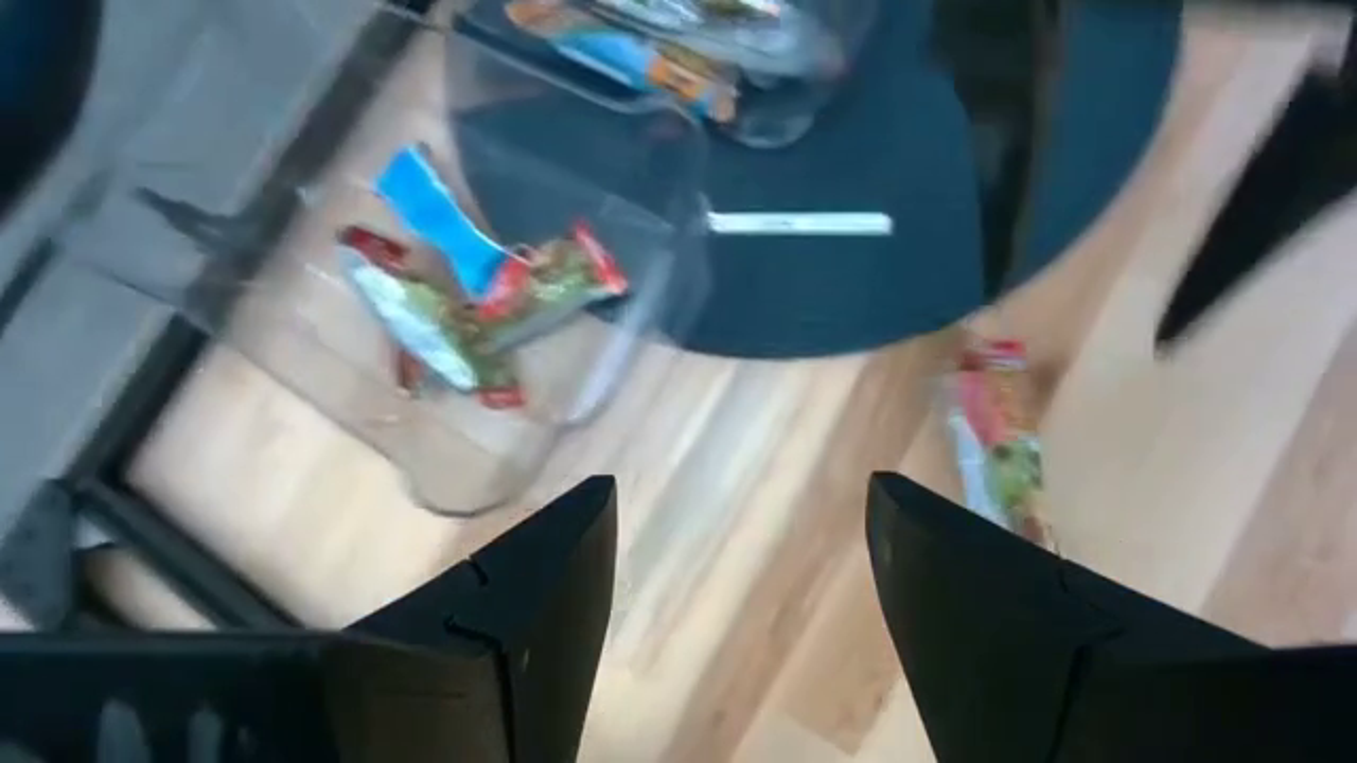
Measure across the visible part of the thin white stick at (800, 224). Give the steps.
Real size ≈ 9.0 cm
Opposite edges: (709, 224), (893, 224)
Size in the image = 893 − 709 = 184 px
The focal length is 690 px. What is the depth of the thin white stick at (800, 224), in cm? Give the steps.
Depth = focal length × real size ÷ size in the image = 690 × 9.0 ÷ 184 = 33.8 cm
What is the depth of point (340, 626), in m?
0.340
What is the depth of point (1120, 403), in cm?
30.2
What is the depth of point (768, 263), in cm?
34.0
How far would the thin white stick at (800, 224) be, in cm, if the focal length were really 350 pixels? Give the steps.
Depth = focal length × real size ÷ size in the image = 350 × 9.0 ÷ 184 = 17.1 cm
